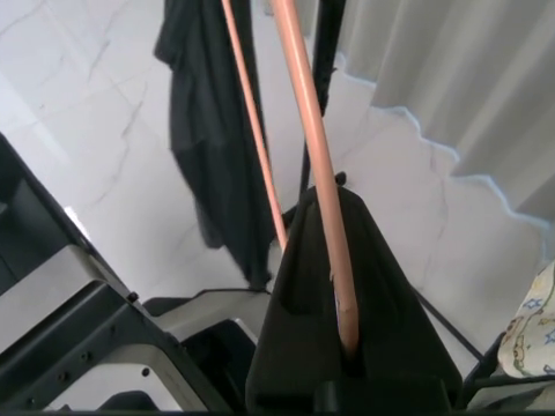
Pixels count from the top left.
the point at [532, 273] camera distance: 1.18 m
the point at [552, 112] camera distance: 0.99 m
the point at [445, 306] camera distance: 1.14 m
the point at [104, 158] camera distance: 1.36 m
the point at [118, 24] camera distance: 1.69 m
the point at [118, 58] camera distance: 1.59 m
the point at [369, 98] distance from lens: 1.53 m
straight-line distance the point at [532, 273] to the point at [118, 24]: 1.94 m
